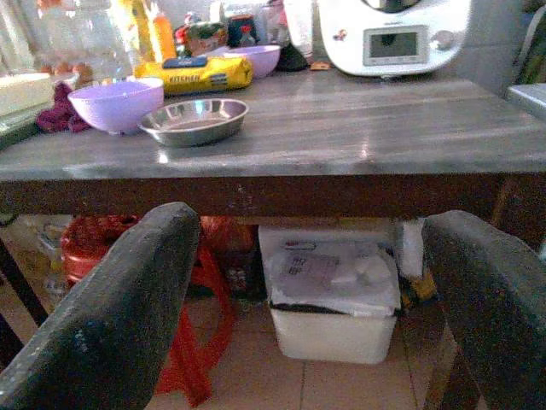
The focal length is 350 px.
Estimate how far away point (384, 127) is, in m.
0.464
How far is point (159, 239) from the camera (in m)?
0.076
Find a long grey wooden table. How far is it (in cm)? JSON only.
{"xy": [357, 127], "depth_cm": 47.4}
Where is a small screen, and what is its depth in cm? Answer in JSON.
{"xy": [392, 38], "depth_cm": 68.1}
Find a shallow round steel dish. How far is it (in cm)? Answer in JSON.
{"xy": [193, 120], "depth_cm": 54.7}
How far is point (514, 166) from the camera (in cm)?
35.4
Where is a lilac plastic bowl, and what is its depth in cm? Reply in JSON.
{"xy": [115, 102], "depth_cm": 49.2}
